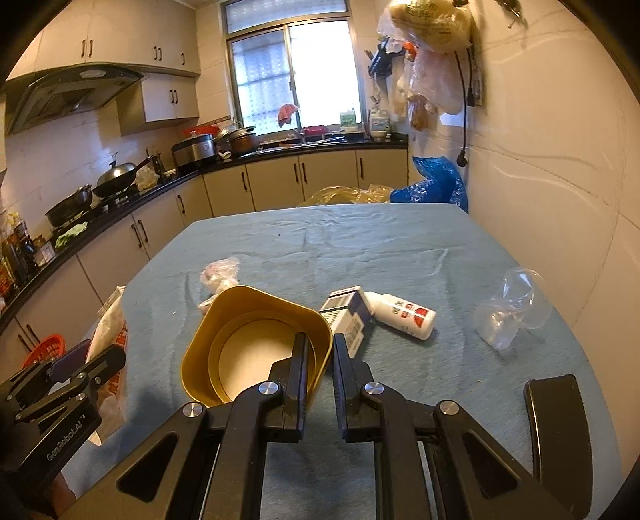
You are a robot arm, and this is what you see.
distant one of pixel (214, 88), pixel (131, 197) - Pixel (214, 88)
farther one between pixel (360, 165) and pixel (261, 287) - Pixel (360, 165)
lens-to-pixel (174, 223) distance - 1.28 meters
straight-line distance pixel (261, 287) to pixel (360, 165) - 1.38 meters
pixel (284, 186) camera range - 1.57 meters
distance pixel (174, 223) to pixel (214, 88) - 1.40 meters
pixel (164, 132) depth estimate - 1.63 meters
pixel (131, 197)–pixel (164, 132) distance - 1.10 meters
